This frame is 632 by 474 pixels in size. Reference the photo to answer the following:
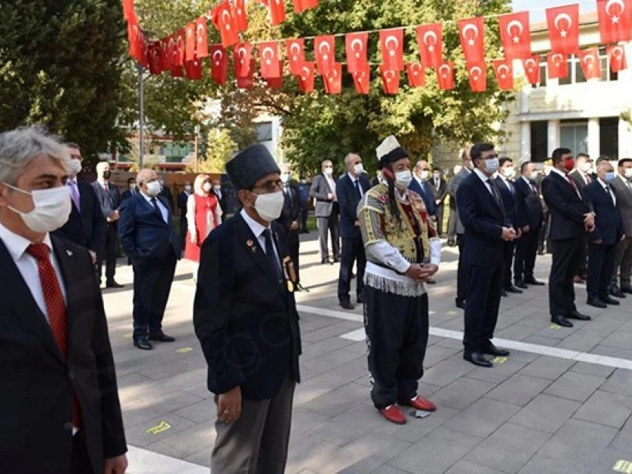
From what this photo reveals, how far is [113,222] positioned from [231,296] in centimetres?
804

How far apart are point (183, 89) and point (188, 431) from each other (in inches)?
871

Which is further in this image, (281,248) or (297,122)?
(297,122)

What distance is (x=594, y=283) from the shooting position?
28.4 ft

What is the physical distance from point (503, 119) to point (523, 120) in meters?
7.26

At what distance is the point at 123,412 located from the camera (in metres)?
4.82

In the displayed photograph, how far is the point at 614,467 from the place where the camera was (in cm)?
387

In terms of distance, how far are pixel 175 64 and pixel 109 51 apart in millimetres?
1871

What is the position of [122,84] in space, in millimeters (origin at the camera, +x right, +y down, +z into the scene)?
(-4982, -3931, 17021)

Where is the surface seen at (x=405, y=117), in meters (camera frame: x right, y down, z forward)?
(3.14, -4.18, 22.91)

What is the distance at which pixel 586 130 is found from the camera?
3320cm

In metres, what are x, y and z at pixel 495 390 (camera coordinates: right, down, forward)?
(1.46, 1.25, 5.30)

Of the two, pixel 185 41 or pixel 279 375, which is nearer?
pixel 279 375

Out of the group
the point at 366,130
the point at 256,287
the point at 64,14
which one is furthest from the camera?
the point at 366,130

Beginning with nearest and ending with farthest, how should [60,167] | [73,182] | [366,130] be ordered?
[60,167] < [73,182] < [366,130]

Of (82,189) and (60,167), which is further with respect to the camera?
(82,189)

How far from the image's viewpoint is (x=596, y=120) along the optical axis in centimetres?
3238

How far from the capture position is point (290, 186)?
12.0m

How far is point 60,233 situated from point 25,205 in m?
3.99

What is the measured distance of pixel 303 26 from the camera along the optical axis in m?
23.4

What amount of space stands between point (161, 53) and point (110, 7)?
1.53 meters

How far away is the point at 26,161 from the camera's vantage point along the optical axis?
2114mm

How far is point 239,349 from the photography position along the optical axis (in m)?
2.95
